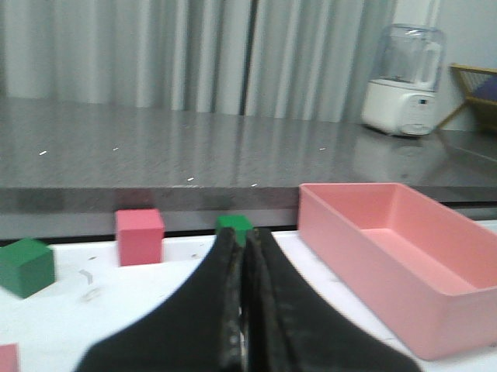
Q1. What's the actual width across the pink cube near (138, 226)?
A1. 6.1 centimeters

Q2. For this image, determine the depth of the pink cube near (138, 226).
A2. 53.5 centimeters

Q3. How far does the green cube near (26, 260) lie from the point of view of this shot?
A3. 44.9 centimeters

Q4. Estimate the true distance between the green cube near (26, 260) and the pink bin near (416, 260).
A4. 60.6 centimeters

